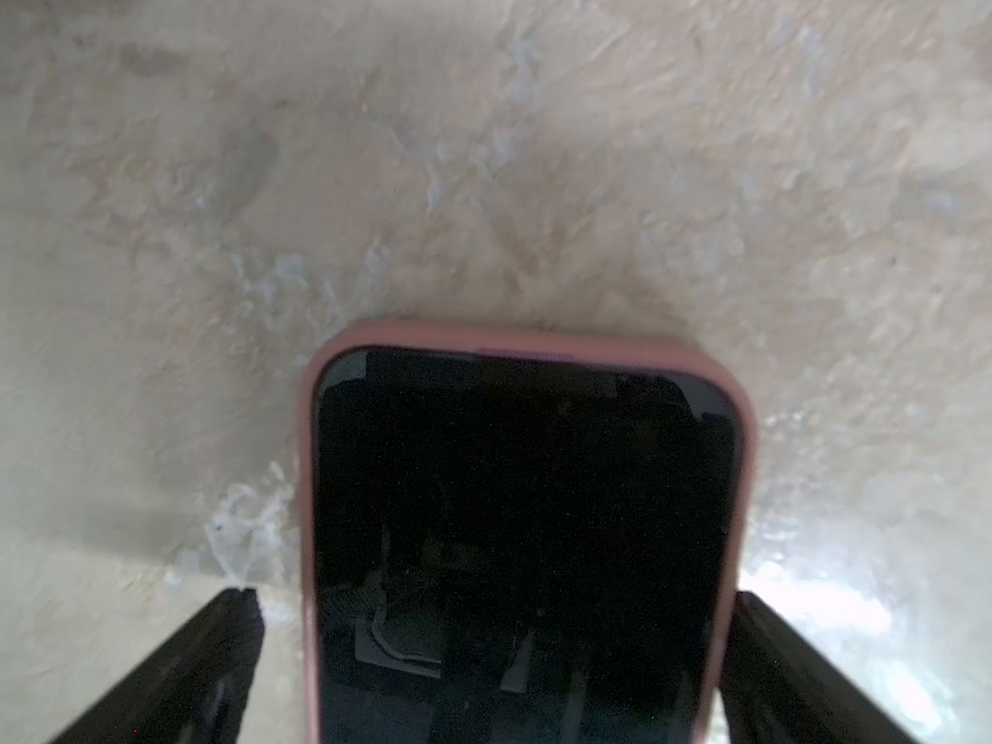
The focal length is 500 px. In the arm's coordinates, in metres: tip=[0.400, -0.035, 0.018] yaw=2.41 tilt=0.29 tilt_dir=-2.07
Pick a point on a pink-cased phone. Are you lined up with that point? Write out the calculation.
Pink-cased phone: at (523, 556)
Going straight down, the gripper lands at: (492, 615)
Error right in the image ≈ 0.006 m
Error up in the image ≈ 0.017 m
Image right, in the arm's axes = (cos(yaw), sin(yaw)) = (cos(2.41), sin(2.41)) = (-0.744, 0.668)
Image up, in the arm's axes = (-sin(yaw), cos(yaw)) = (-0.668, -0.744)
Move = error right * image right + error up * image up = 0.006 * (-0.744, 0.668) + 0.017 * (-0.668, -0.744) = (-0.016, -0.009) m
New position = tip + move = (0.400, -0.035) + (-0.016, -0.009) = (0.384, -0.044) m
Length of the move = sqrt((-0.016)^2 + (-0.009)^2) = 0.018 m
Lined up (within 0.02 m)? 0.018 < 0.02, so yes
